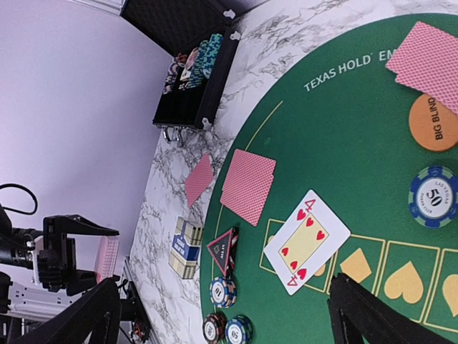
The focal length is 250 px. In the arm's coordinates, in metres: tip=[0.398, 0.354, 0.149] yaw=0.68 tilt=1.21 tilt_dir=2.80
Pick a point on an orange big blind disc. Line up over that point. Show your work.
Orange big blind disc: at (433, 123)
Going straight down, the gripper lands at: (360, 277)
Error right in the picture ≈ 0.093 m
Error up in the picture ≈ 0.094 m
Picture right, in the arm's axes = (cos(yaw), sin(yaw)) = (cos(0.68), sin(0.68)) = (0.778, 0.629)
Picture up, in the arm's axes = (-sin(yaw), cos(yaw)) = (-0.629, 0.778)
Move = error right × picture right + error up × picture up = 0.093 × (0.778, 0.629) + 0.094 × (-0.629, 0.778) = (0.013, 0.132) m
Goal = tip + move = (0.398, 0.354) + (0.013, 0.132) = (0.411, 0.486) m
Distance to move = √(0.013² + 0.132²) = 0.133 m
Already lined up (within 0.02 m)? 0.133 ≥ 0.02, so no
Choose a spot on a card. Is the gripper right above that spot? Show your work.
Card: at (312, 234)
Going straight down, the gripper lands at: (360, 277)
Error right in the picture ≈ -0.043 m
Error up in the picture ≈ 0.047 m
Picture right, in the arm's axes = (cos(yaw), sin(yaw)) = (cos(0.68), sin(0.68)) = (0.778, 0.629)
Picture up, in the arm's axes = (-sin(yaw), cos(yaw)) = (-0.629, 0.778)
Move = error right × picture right + error up × picture up = -0.043 × (0.778, 0.629) + 0.047 × (-0.629, 0.778) = (-0.063, 0.010) m
Goal = tip + move = (0.398, 0.354) + (-0.063, 0.010) = (0.335, 0.364) m
Distance to move = √((-0.063)² + 0.010²) = 0.064 m
Lined up (within 0.02 m)? 0.064 ≥ 0.02, so no
